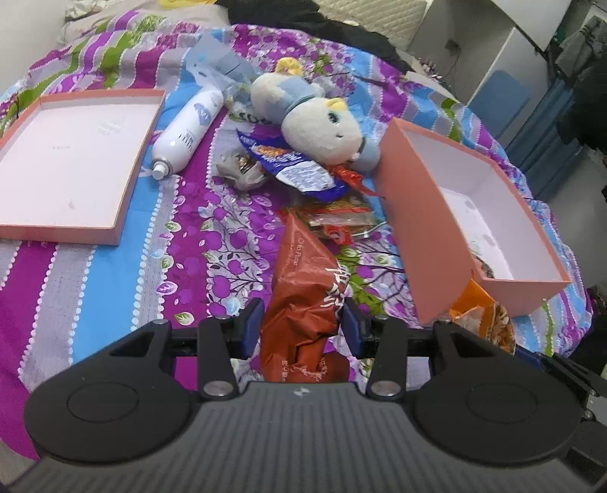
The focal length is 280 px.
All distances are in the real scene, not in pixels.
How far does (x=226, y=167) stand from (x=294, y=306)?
28.6cm

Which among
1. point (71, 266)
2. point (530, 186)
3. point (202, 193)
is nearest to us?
point (71, 266)

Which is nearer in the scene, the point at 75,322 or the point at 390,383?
the point at 390,383

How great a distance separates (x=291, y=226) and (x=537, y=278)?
0.530m

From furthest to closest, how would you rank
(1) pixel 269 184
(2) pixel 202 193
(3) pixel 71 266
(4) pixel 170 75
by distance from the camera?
(4) pixel 170 75 → (1) pixel 269 184 → (2) pixel 202 193 → (3) pixel 71 266

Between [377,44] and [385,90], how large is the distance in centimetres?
32.6

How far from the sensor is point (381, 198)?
0.480 m

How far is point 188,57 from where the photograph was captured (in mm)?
426

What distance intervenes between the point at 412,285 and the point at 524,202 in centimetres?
35.4

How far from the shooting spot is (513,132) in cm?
187.1

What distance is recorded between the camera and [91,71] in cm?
47.5

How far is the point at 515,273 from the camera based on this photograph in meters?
0.466

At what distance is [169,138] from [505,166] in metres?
0.998

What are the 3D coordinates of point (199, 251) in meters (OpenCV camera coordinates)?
(-0.118, 0.015, 0.310)

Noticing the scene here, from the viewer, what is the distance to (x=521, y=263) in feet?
1.489

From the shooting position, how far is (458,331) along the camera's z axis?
0.085 m

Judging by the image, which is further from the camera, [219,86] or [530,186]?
[530,186]

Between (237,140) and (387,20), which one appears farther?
(387,20)

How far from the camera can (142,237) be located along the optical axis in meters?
0.296

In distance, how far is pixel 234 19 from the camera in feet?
2.424

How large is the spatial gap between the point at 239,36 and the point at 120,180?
1.619 ft

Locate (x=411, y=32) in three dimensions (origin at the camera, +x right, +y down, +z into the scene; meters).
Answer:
(0.793, -1.510, 1.563)

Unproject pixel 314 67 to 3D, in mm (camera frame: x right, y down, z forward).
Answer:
(29, -416, 603)
